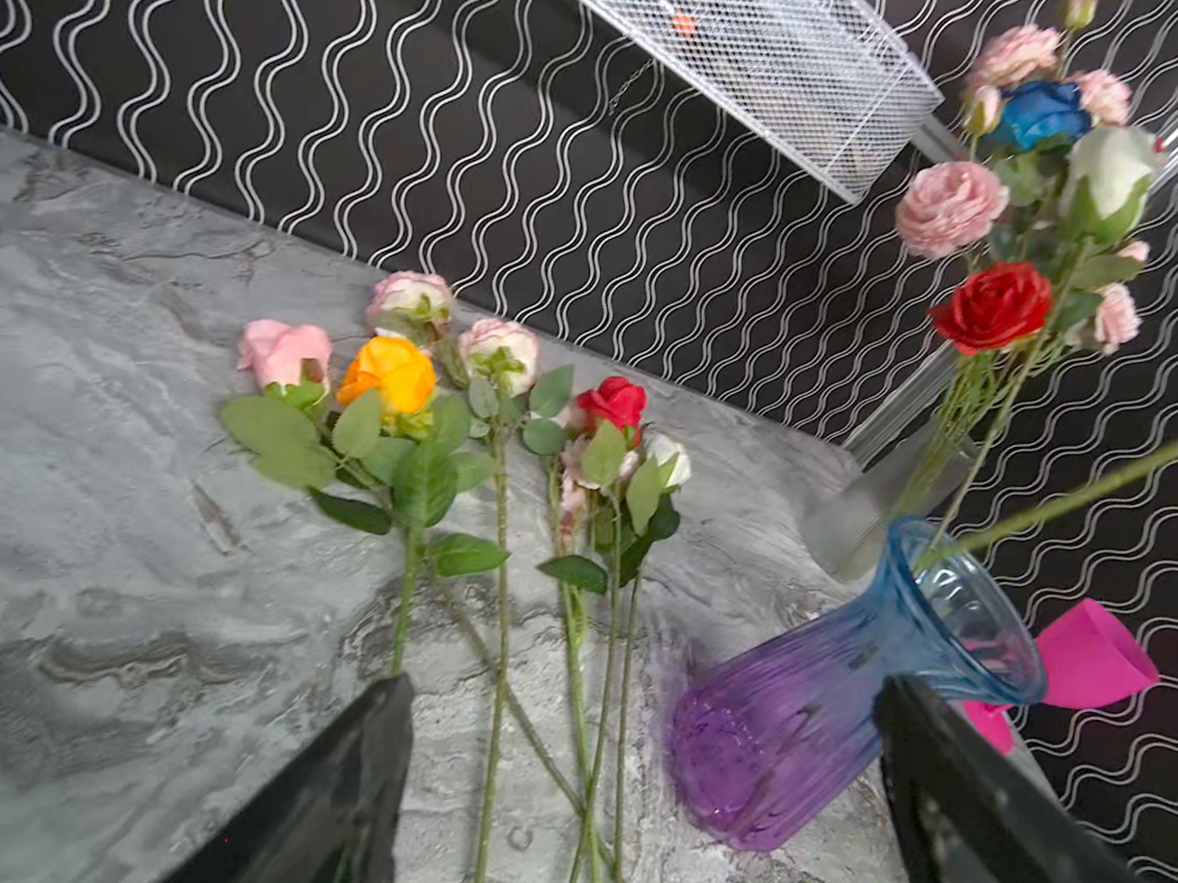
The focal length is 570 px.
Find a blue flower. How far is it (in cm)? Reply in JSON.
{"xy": [1040, 104], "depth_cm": 43.8}
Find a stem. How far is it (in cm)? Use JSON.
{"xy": [502, 433], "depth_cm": 47.7}
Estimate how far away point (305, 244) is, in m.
0.546
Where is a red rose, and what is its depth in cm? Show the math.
Position in the image: (1000, 302)
Endpoints: (976, 274), (1011, 342)
Span in the image = √((1011 − 976)² + (342 − 274)²) = 76 px
True span ≈ 6.0 cm
Distance = focal length × true span ÷ span in the image = 570 × 6.0 ÷ 76 = 45.0 cm
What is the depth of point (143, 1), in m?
0.433
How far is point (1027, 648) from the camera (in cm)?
30.7
